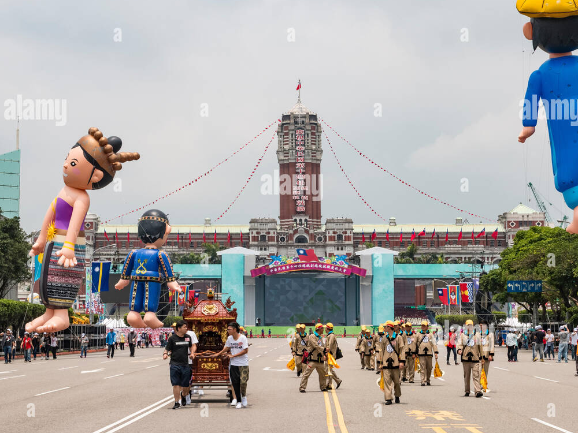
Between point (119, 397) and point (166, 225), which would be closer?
point (166, 225)

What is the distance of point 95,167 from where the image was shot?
10.3m

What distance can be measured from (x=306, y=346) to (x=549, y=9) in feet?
55.5

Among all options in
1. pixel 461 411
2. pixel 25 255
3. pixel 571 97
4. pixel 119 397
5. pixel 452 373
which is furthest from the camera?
pixel 25 255

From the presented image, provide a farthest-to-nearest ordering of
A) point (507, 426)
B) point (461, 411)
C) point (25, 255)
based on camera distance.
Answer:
1. point (25, 255)
2. point (461, 411)
3. point (507, 426)

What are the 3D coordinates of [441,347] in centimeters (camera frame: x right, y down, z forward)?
(1183, 1018, 6242)

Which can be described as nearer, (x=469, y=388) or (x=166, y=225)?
(x=166, y=225)

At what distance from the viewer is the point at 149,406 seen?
18221 millimetres

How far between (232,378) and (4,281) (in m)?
46.7

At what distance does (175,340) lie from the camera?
1784 centimetres

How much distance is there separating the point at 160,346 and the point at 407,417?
64.9 meters

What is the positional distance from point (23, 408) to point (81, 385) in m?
7.09

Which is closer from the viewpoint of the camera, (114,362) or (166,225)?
(166,225)

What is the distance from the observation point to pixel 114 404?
61.9 ft

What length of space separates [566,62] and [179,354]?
1236cm

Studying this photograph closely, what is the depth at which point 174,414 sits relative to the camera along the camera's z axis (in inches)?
652

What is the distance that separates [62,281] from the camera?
979cm

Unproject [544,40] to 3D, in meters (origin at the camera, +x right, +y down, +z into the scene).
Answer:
(2.35, -1.62, 7.39)

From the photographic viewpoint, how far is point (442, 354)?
51.7m

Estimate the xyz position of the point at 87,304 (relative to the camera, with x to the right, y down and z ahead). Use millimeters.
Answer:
(-6609, 2892, 26492)

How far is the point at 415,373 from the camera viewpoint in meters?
31.1

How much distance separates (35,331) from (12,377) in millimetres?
21630

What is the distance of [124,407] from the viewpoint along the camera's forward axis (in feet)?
59.2
